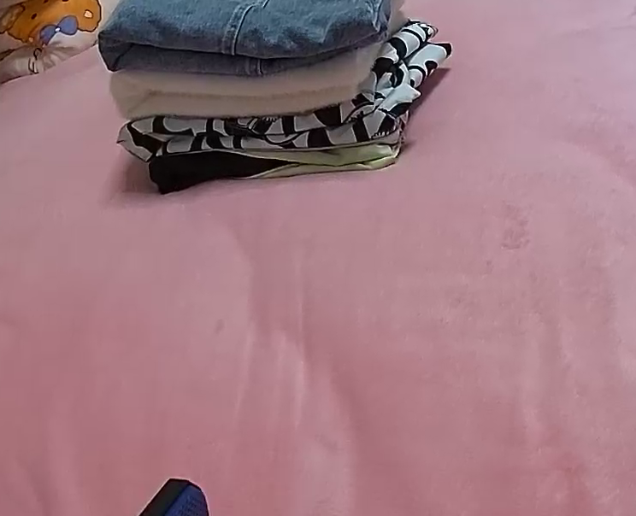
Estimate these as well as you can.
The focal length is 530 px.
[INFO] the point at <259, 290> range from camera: 48 cm
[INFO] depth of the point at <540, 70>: 65 cm
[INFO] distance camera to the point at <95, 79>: 96 cm
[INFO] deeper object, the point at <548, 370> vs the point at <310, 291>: the point at <310, 291>
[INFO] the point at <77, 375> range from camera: 47 cm
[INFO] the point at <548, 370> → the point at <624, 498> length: 12 cm
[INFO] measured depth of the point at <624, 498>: 29 cm
